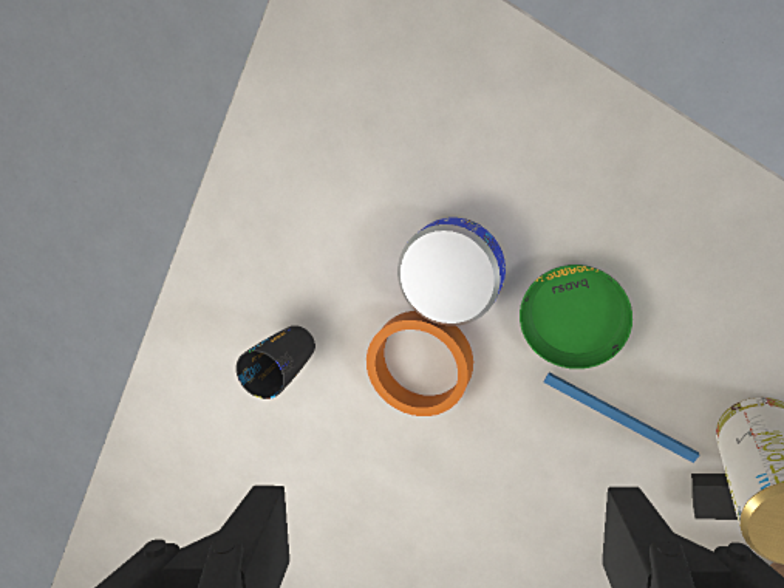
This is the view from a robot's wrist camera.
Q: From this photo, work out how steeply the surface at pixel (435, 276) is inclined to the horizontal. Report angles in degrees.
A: 0
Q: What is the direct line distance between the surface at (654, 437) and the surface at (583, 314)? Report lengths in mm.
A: 124
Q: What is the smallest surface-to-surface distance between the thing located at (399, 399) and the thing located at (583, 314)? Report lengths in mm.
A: 53
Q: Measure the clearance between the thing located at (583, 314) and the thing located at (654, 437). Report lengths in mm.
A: 17
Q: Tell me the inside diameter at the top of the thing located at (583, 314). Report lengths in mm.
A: 86
